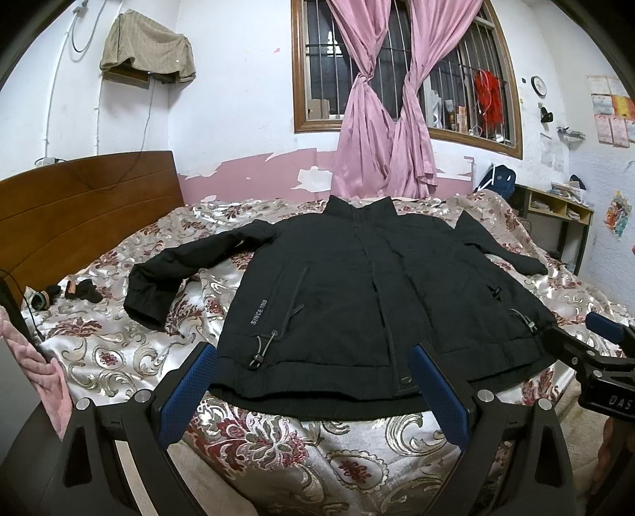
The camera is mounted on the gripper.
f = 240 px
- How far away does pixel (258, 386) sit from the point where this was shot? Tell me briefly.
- It's 24.0 centimeters away.
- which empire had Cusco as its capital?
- The Inca Empire had its capital at Cusco.
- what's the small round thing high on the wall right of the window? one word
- clock
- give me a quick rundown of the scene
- It's a bedroom with a black jacket spread out on a bed that has a shiny floral cover. Behind it there's a barred window with pink curtains, and a small desk stands off to the right. Black gripper jaws with blue pads show along the bottom and right edges.
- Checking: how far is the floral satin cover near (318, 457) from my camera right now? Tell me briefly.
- Estimated at 20.8 centimeters.
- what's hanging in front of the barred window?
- pink curtains
